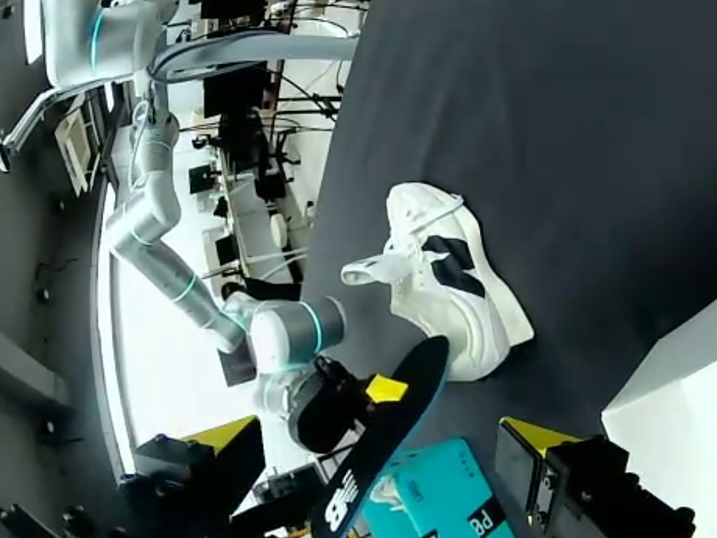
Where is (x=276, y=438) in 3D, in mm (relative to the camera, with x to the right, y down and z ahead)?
(-858, 1697, 2947)

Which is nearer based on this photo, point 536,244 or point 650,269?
point 650,269

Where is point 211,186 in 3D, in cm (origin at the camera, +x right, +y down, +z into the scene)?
(-210.1, -120.7, 427.4)

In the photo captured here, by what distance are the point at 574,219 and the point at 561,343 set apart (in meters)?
0.139

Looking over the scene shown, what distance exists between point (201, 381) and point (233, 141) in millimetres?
2704

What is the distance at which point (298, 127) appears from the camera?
10.551 ft

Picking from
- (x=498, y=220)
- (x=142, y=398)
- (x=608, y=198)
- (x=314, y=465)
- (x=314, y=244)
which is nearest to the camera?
(x=608, y=198)

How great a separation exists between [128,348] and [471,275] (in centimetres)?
388.1

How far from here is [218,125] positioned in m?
4.022

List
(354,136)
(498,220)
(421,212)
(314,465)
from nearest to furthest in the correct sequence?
1. (498,220)
2. (421,212)
3. (354,136)
4. (314,465)

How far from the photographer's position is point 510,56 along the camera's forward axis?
0.283 metres

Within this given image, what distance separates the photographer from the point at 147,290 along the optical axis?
134.75 inches

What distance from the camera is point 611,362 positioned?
0.819 feet

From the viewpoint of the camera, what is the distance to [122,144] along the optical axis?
4265 mm

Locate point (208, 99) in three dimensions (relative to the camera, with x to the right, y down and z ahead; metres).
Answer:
(-0.570, -0.649, 1.030)

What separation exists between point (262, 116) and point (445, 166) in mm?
1226

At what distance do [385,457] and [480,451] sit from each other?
12.38 inches

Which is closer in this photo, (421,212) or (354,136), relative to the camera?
(421,212)

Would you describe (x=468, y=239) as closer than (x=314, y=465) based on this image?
Yes

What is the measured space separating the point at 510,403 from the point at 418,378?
17.7cm

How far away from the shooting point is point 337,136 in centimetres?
70.0

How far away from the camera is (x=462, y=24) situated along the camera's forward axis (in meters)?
0.324

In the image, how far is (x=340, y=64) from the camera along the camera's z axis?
87.55 inches
